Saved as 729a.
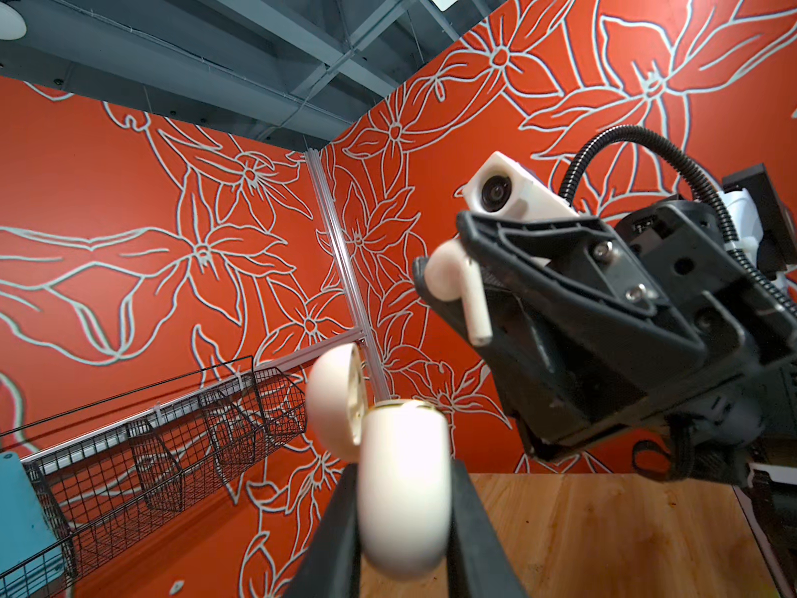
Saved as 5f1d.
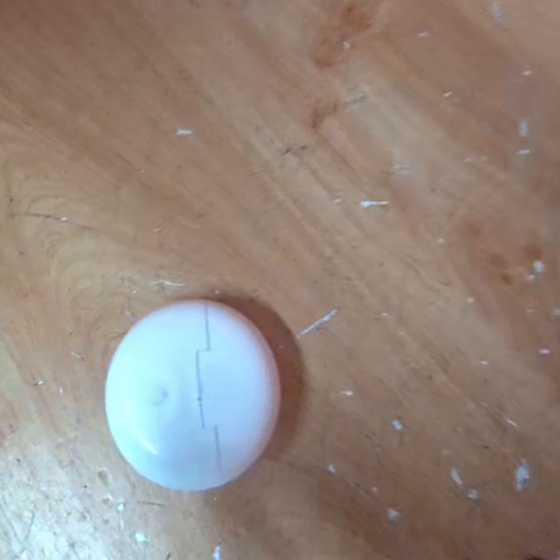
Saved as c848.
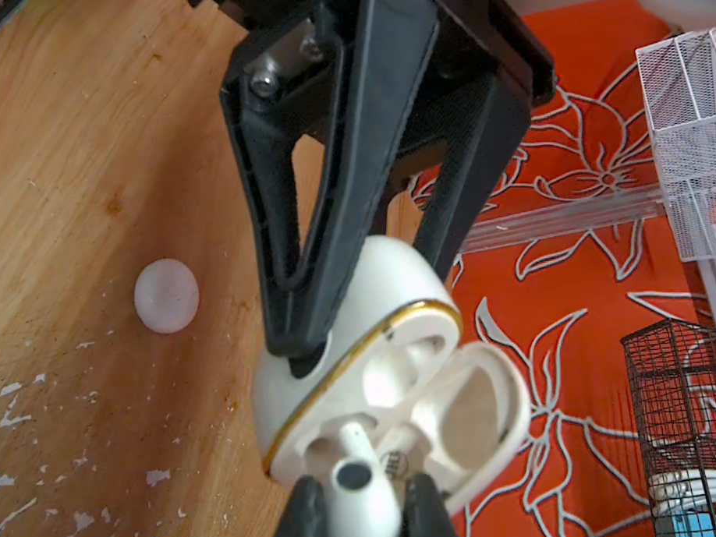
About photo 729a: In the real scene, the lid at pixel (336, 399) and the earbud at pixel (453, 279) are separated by 45 mm, point to point.
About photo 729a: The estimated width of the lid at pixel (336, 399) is 16 mm.
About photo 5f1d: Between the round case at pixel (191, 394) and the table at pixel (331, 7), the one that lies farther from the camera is the table.
